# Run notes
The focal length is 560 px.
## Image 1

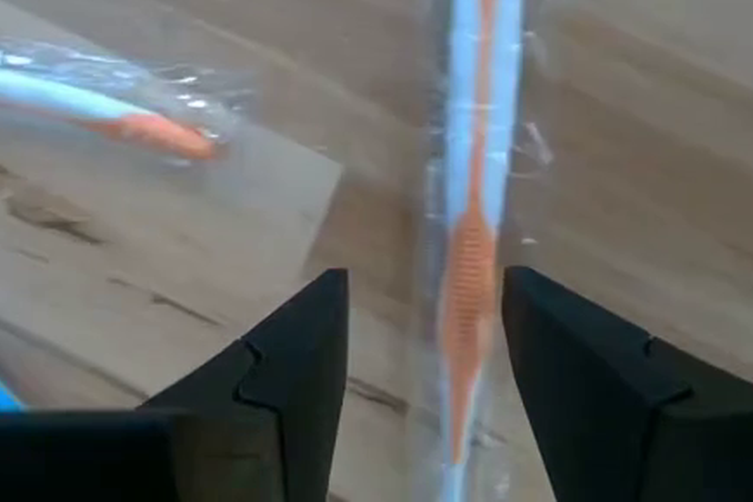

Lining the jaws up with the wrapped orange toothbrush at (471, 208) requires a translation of 0.9 cm to the right and 0.9 cm up.
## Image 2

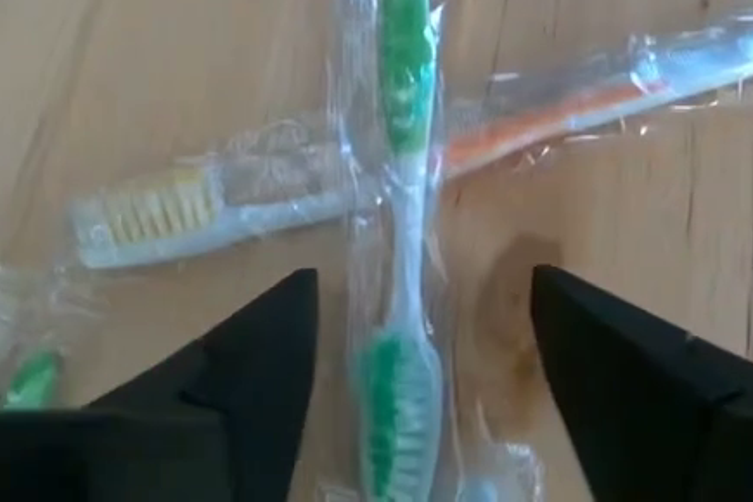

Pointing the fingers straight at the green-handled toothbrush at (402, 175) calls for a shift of 0.6 cm to the left and 1.5 cm up.
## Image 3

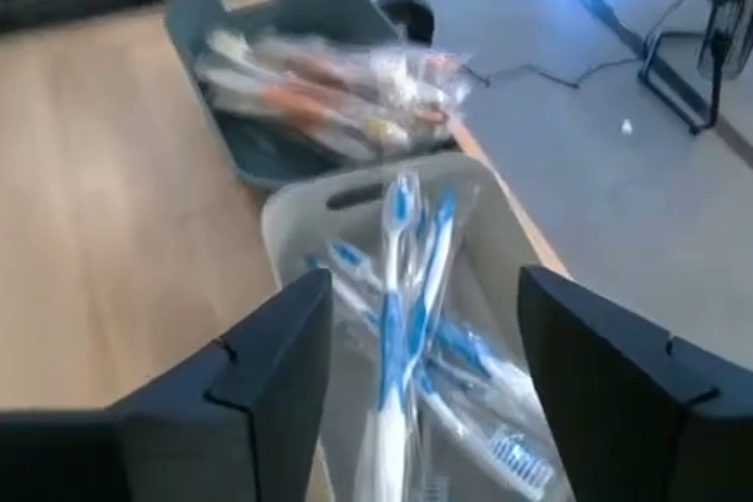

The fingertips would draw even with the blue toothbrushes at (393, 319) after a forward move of 15.0 cm.
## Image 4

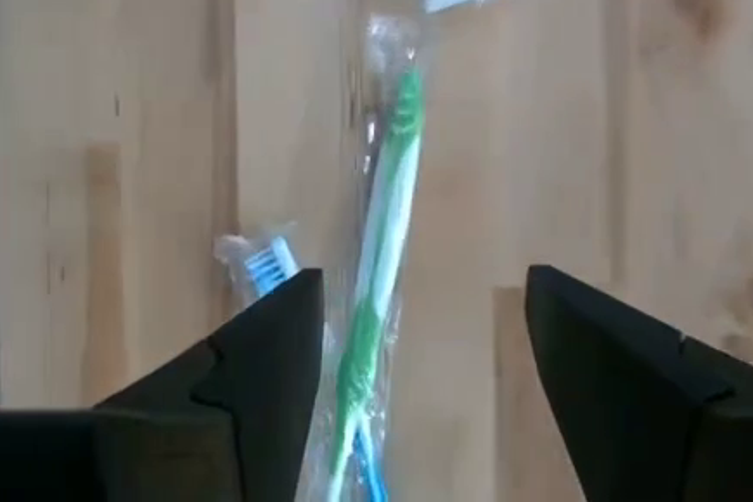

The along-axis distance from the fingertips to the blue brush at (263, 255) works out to 7.5 cm.
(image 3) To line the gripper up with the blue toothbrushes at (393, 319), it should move 0.5 cm to the left and 10.7 cm down.
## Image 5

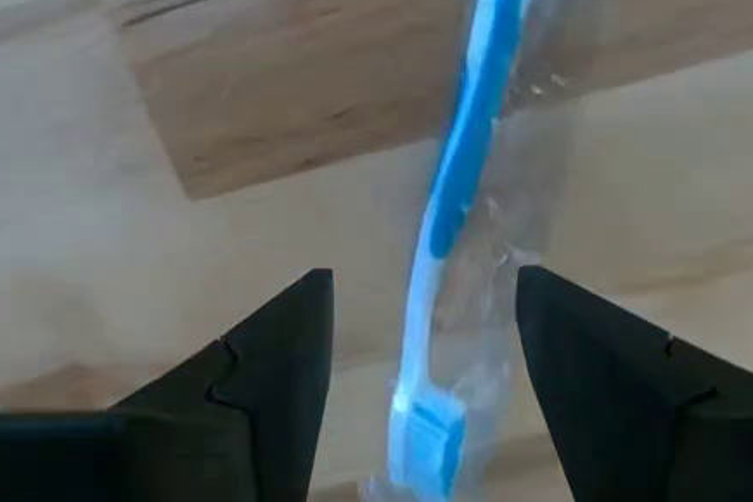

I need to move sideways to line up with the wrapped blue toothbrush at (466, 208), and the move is 0.8 cm to the right.
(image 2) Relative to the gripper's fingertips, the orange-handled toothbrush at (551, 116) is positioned 2.9 cm to the right, 2.6 cm up and 3.1 cm forward.
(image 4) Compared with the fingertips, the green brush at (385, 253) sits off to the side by 1.0 cm to the left.
